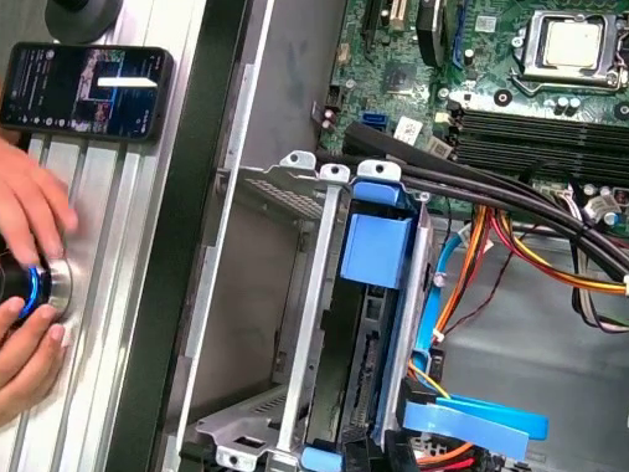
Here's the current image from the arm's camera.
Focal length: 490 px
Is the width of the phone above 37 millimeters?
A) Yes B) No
A) Yes
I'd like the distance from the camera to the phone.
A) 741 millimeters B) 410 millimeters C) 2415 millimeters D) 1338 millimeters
B) 410 millimeters
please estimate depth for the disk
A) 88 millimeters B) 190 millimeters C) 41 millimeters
B) 190 millimeters
